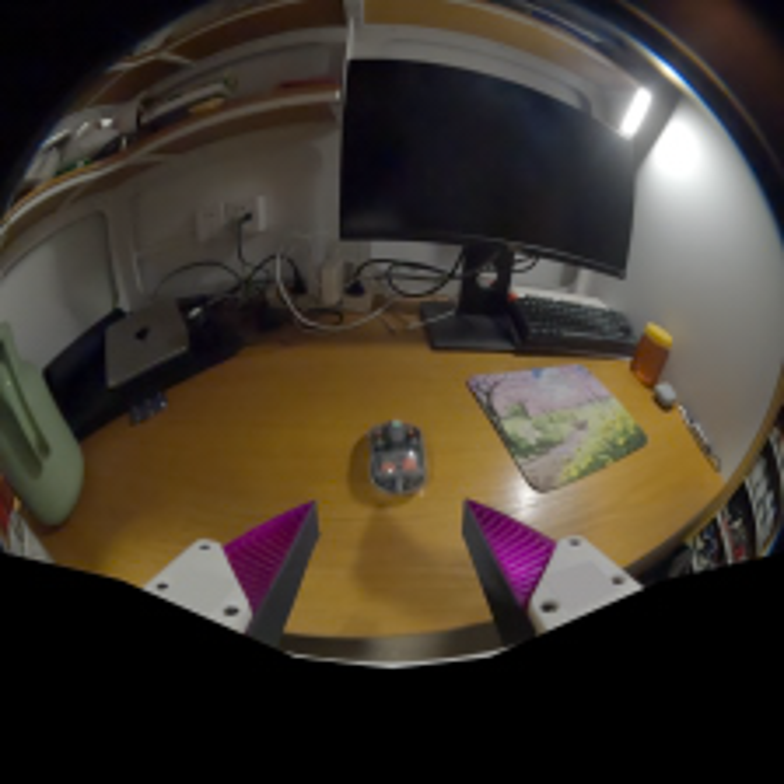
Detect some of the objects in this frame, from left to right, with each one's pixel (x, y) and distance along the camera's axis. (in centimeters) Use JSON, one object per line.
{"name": "small white object", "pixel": [201, 579], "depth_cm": 6.9}
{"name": "small white object", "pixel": [208, 218], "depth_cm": 53.3}
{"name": "white wall socket", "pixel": [253, 208], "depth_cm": 54.1}
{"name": "small white object", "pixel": [334, 271], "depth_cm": 54.7}
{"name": "transparent computer mouse", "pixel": [397, 453], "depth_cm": 30.4}
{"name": "black keyboard", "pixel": [544, 327], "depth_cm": 51.1}
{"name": "colorful mouse pad", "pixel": [558, 425], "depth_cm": 38.3}
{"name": "small white object", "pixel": [579, 579], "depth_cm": 6.8}
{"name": "small white object", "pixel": [582, 281], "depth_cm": 67.6}

